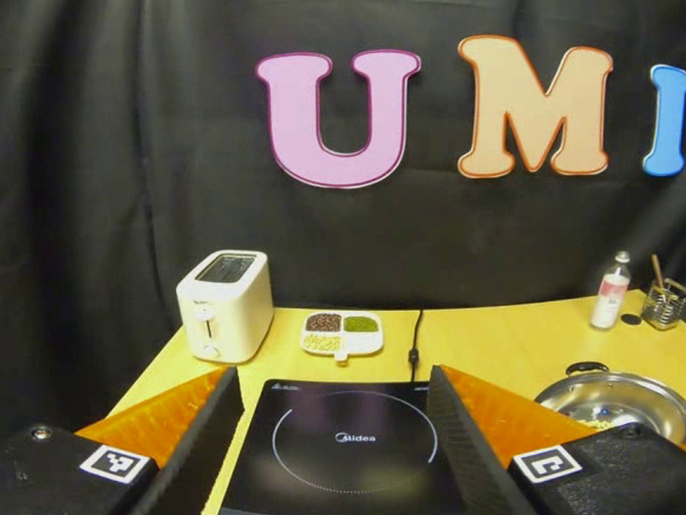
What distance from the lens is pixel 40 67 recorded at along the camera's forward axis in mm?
431

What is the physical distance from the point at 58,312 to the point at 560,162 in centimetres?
102.7

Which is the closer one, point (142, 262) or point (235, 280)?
point (235, 280)

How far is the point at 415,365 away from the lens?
0.591 meters

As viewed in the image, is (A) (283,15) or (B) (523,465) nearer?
(B) (523,465)

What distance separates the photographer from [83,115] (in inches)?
21.87

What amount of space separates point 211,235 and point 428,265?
1.479 ft

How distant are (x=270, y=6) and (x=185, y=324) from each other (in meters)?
0.677

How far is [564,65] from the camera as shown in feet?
1.773

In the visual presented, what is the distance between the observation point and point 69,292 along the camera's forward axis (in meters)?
0.599

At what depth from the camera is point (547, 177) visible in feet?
2.148

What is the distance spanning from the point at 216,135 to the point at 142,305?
0.453 m

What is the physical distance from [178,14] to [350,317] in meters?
0.797

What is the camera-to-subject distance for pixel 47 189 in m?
0.527

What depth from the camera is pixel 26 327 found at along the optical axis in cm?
48.9

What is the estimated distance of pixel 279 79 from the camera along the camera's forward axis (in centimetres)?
62.1

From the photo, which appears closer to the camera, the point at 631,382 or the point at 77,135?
the point at 631,382

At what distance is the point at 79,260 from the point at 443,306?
0.759 metres

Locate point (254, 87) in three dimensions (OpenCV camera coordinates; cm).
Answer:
(-17.0, -36.1, 63.3)

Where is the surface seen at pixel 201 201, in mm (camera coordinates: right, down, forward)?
(-291, -125, 727)

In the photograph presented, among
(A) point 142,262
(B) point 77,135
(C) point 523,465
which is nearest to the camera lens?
(C) point 523,465

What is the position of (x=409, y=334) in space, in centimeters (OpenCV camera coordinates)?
(12.5, 17.0, 70.3)

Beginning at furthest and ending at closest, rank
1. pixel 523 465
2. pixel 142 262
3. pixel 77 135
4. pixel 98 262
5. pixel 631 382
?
pixel 142 262 > pixel 98 262 > pixel 77 135 > pixel 631 382 > pixel 523 465
